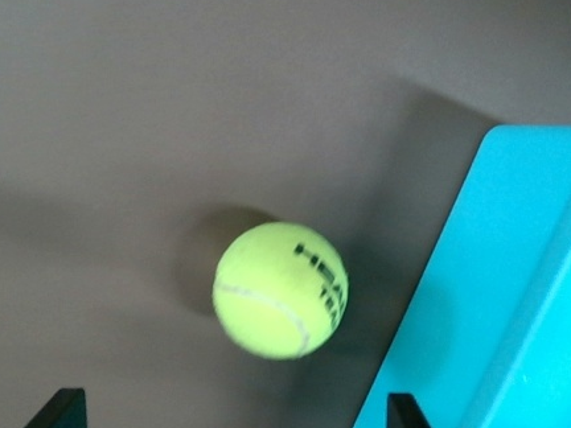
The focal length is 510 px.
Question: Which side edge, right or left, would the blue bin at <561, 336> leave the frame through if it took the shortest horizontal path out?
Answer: right

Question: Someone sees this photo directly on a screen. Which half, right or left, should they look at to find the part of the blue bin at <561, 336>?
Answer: right

